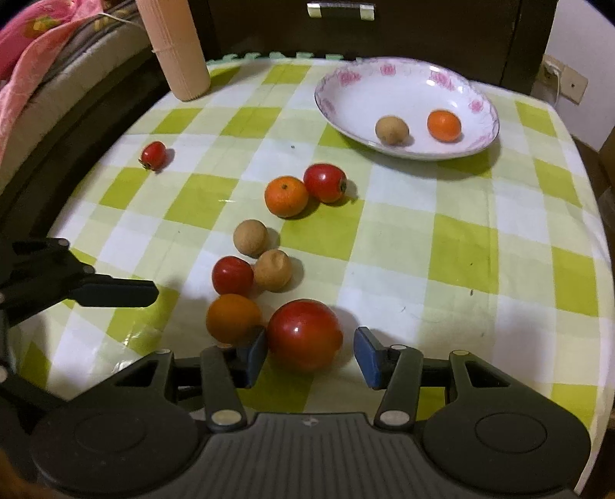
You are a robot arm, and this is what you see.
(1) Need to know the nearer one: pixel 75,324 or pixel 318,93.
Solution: pixel 75,324
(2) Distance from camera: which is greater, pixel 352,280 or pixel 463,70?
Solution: pixel 463,70
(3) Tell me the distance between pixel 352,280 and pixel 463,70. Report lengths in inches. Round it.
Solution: 13
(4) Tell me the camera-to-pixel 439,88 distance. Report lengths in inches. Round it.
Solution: 10
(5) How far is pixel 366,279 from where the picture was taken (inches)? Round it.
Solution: 7
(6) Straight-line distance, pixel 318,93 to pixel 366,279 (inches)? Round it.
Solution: 7
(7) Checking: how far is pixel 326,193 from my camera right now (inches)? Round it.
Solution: 8
